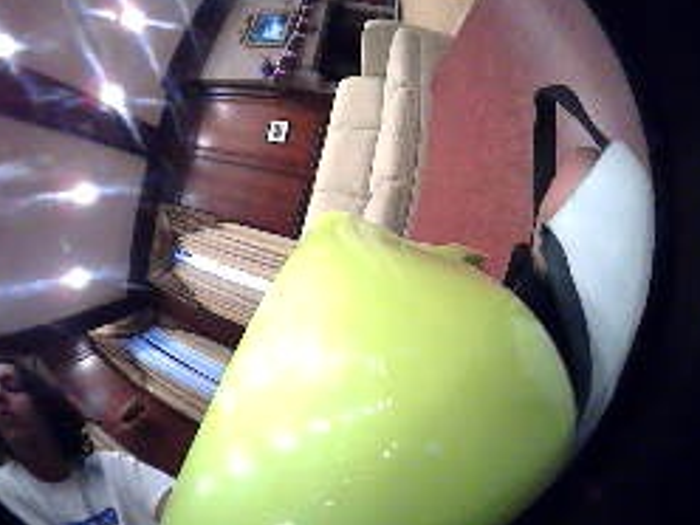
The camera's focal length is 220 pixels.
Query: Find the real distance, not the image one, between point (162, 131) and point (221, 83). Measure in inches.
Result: Approx. 63.1 in.
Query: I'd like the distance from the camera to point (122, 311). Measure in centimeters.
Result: Approx. 281.6 cm.
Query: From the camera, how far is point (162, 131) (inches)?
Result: Approx. 101.4 in.
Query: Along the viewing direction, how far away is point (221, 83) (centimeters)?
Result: Approx. 233.5 cm.
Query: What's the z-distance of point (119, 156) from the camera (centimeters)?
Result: Approx. 200.3 cm.
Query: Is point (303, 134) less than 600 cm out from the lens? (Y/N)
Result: Y.
